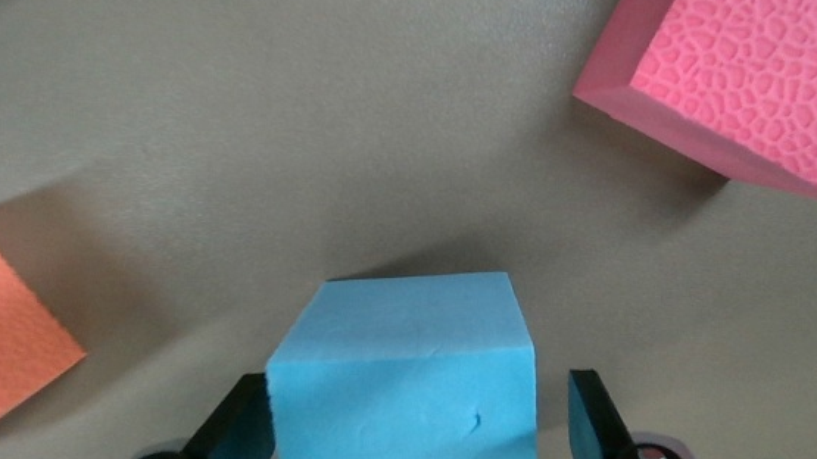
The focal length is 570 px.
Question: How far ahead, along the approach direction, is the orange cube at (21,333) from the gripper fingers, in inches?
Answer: 0.4 inches

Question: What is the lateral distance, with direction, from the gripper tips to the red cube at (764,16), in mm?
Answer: Right by 74 millimeters

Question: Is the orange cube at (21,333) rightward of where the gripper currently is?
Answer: Nope

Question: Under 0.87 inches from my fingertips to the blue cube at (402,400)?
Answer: Nope

